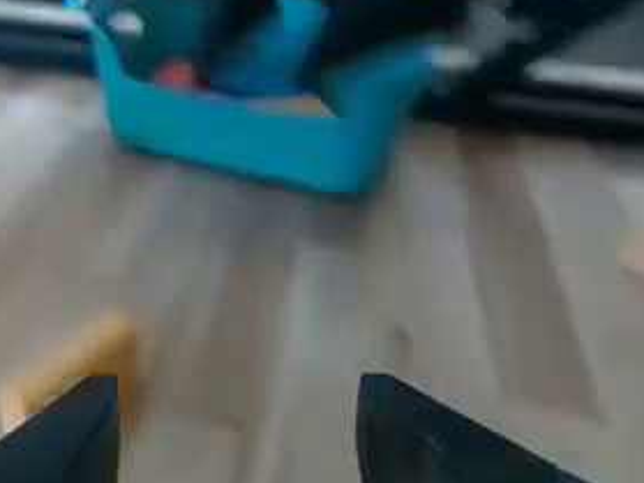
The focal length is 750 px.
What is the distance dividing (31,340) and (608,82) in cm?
50.3

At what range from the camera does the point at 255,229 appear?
0.414 m

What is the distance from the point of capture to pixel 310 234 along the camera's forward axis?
0.417 m

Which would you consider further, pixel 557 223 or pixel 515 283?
pixel 557 223

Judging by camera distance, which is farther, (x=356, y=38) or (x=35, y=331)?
(x=35, y=331)

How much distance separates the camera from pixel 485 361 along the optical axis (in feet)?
1.127

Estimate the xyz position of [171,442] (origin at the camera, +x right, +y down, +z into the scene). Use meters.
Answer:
(-0.056, 0.075, 0.270)

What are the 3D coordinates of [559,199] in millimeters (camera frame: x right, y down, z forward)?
(142, -25, 495)

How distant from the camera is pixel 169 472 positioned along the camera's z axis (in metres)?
0.258

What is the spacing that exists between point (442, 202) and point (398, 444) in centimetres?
38.7

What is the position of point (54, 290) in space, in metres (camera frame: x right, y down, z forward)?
(-0.126, 0.023, 0.338)

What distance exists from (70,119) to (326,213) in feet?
0.669

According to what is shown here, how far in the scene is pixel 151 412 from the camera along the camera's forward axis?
11.08 inches

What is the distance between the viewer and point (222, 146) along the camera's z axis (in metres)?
0.446

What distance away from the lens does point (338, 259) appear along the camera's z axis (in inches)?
15.63

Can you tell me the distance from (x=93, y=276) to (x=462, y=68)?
333 millimetres

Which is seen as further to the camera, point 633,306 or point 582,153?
point 582,153

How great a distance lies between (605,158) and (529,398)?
28.7cm

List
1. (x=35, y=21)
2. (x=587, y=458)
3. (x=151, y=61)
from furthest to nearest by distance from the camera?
(x=35, y=21), (x=151, y=61), (x=587, y=458)

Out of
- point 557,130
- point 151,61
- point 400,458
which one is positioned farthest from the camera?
point 557,130

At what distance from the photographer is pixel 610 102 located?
0.600m

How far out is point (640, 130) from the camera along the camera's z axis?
57.9 cm

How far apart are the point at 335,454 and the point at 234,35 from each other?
0.515 feet
